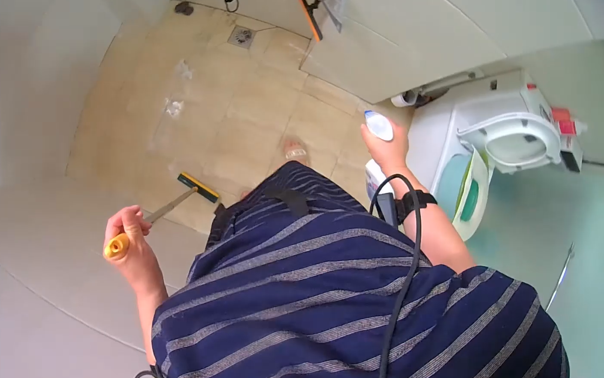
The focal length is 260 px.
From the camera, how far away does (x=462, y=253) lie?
0.339 m

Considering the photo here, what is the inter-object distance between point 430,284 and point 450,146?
39.98 inches

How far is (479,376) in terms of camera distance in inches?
4.33

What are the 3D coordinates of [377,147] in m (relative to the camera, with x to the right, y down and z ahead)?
(0.137, -0.076, 0.458)

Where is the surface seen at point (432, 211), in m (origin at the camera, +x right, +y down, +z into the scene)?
(0.214, 0.034, 0.392)

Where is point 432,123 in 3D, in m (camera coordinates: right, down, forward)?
(0.678, -0.345, 1.221)

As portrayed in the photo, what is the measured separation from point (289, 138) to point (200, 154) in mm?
438

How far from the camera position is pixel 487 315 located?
0.147 meters

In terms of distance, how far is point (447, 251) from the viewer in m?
0.341

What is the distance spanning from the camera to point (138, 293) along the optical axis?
0.291 meters

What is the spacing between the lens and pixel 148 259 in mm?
290

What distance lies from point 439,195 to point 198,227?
3.616 feet

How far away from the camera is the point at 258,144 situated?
4.093ft

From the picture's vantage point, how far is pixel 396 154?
45.7 cm

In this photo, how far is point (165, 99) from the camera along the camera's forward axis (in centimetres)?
113.6
